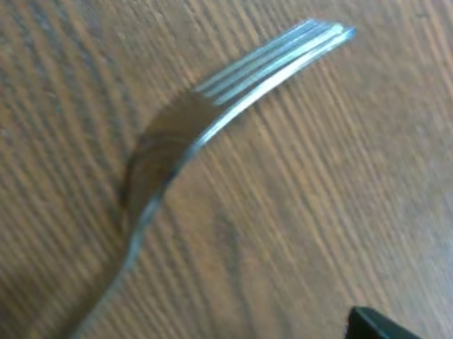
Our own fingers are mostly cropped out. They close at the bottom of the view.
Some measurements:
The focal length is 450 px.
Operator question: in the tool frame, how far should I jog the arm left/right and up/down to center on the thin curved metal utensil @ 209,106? right: 1.2 centimeters, then up: 3.6 centimeters
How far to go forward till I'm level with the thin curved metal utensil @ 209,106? 4.0 centimeters
